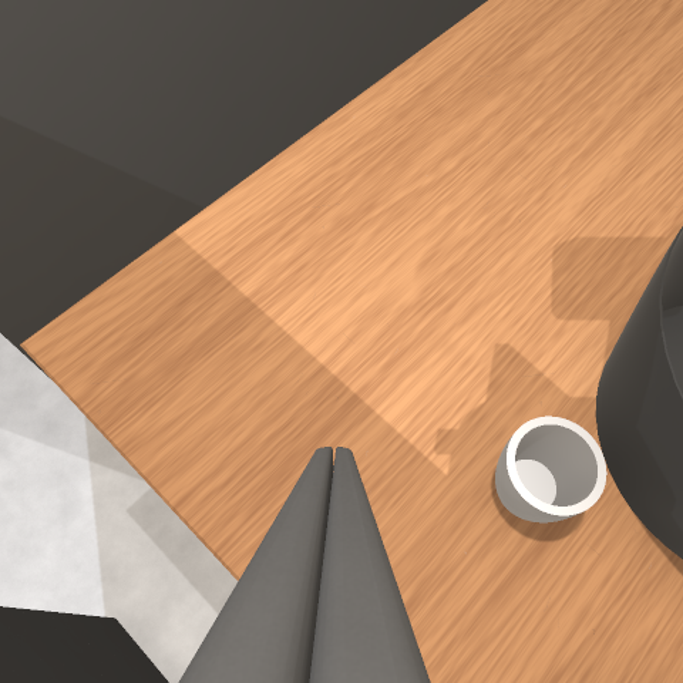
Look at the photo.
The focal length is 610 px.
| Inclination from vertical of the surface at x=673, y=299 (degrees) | 9 |
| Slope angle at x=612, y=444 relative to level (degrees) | 81 |
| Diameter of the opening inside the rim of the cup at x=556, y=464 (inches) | 1.8 |
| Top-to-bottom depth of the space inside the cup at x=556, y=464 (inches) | 2.1 |
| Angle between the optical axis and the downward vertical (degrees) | 26 |
